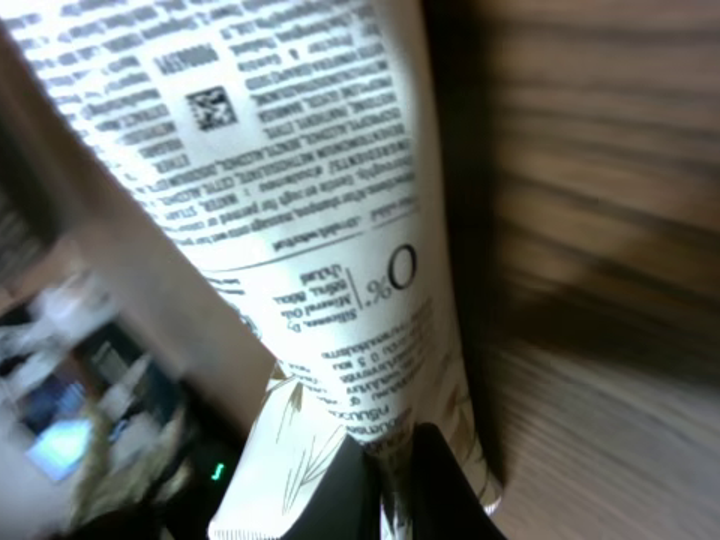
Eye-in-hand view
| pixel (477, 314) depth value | 9.8 cm |
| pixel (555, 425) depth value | 9.7 cm |
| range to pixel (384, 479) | 7.9 cm |
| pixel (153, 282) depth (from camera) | 39.1 cm |
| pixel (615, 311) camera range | 7.1 cm |
